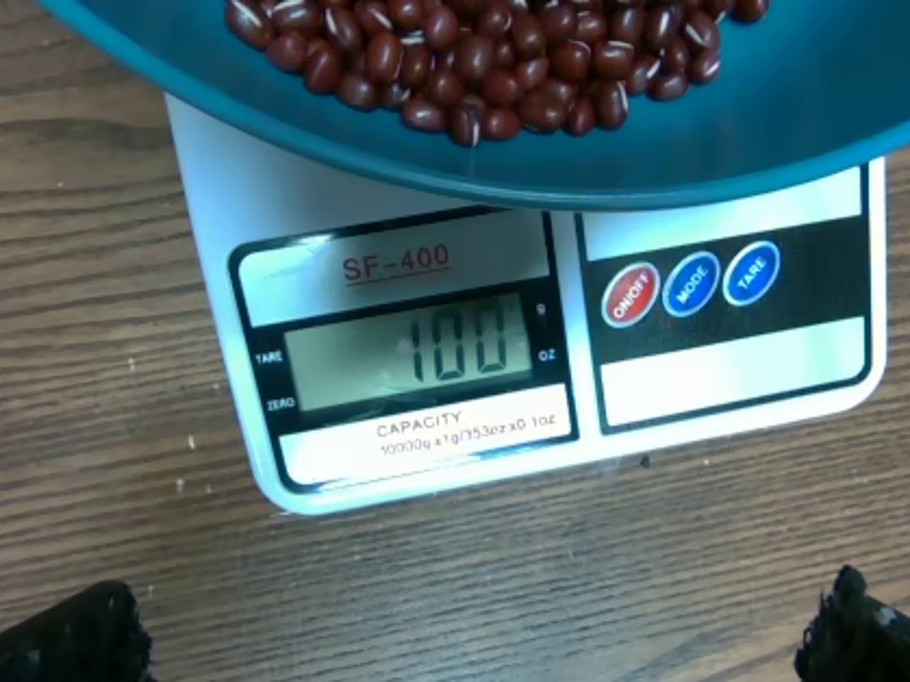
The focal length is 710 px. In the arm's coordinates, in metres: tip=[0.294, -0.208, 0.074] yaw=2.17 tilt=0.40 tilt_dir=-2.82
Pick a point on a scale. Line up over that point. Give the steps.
Scale: pixel (472, 344)
Where the gripper would land: (451, 497)
Offset right in the image ~ 0.004 m
Offset up in the image ~ 0.036 m
Image right, in the arm's axes = (cos(yaw), sin(yaw)) = (cos(2.17), sin(2.17)) = (-0.564, 0.826)
Image up, in the arm's axes = (-sin(yaw), cos(yaw)) = (-0.826, -0.564)
Move = offset right * image right + offset up * image up = 0.004 * (-0.564, 0.826) + 0.036 * (-0.826, -0.564) = (-0.032, -0.017) m
Target = tip + move = (0.294, -0.208) + (-0.032, -0.017) = (0.262, -0.225) m
Length of the move = sqrt((-0.032)**2 + (-0.017)**2) = 0.036 m
Lined up to begin with (within 0.02 m)? 0.036 >= 0.02, so no
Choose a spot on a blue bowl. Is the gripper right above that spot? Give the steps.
Blue bowl: pixel (871, 59)
Where the gripper would land: (451, 497)
Offset right in the image ~ 0.056 m
Offset up in the image ~ 0.080 m
Image right, in the arm's axes = (cos(yaw), sin(yaw)) = (cos(2.17), sin(2.17)) = (-0.564, 0.826)
Image up, in the arm's axes = (-sin(yaw), cos(yaw)) = (-0.826, -0.564)
Move = offset right * image right + offset up * image up = 0.056 * (-0.564, 0.826) + 0.080 * (-0.826, -0.564) = (-0.098, 0.001) m
Target = tip + move = (0.294, -0.208) + (-0.098, 0.001) = (0.196, -0.207) m
Length of the move = sqrt((-0.098)**2 + 0.001**2) = 0.098 m
Lined up (within 0.02 m)? 0.098 >= 0.02, so no
